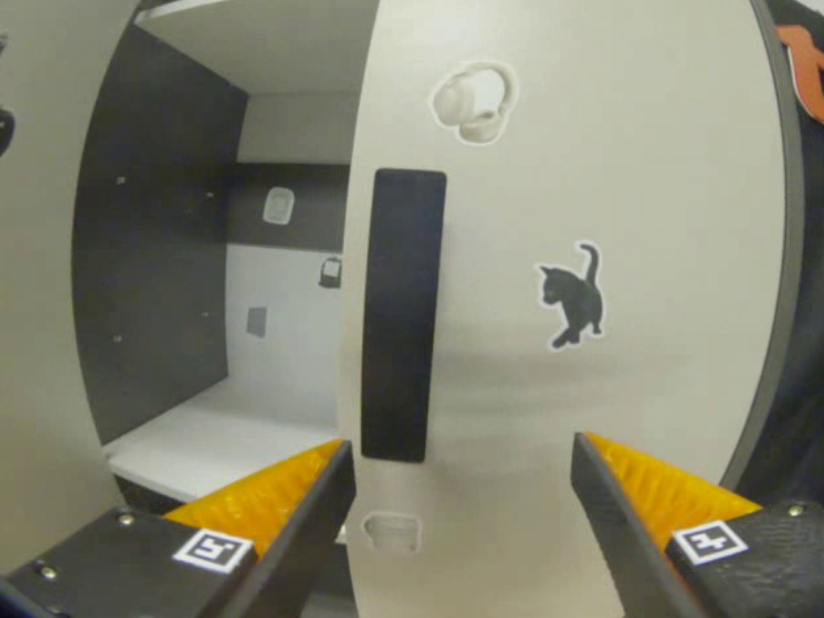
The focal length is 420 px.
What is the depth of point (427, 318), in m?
0.16
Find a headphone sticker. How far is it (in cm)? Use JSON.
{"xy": [471, 100], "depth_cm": 19.1}
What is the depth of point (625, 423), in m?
0.20
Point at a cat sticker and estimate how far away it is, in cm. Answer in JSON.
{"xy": [574, 294], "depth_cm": 19.7}
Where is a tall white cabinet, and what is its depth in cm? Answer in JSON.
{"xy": [246, 50], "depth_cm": 34.3}
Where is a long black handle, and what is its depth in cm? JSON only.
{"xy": [400, 312], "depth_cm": 16.1}
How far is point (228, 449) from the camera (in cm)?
32.2
